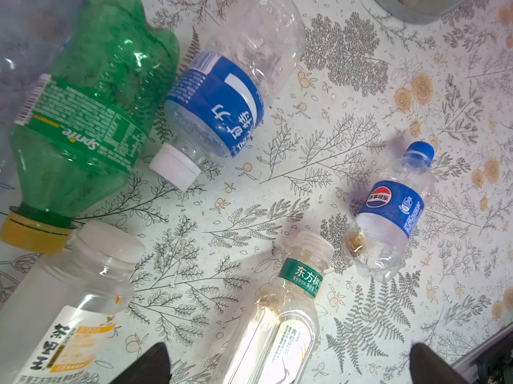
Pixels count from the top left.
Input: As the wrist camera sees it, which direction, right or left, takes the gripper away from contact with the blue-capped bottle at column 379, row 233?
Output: Left.
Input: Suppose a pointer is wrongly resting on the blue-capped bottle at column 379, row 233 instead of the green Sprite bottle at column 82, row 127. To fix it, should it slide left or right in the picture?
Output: Left.
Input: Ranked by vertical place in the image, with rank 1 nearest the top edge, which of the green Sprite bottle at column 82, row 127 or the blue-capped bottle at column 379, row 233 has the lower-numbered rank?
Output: The green Sprite bottle.
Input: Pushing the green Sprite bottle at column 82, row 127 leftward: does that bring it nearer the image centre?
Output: No.
